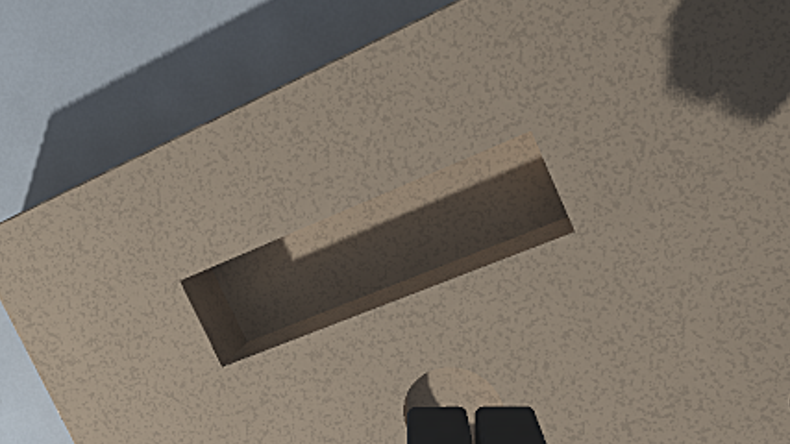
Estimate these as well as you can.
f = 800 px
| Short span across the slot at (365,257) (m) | 0.020 metres |
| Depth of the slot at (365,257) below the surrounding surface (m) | 0.014 metres |
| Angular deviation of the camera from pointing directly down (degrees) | 18 degrees |
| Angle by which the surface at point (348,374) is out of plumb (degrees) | 90 degrees |
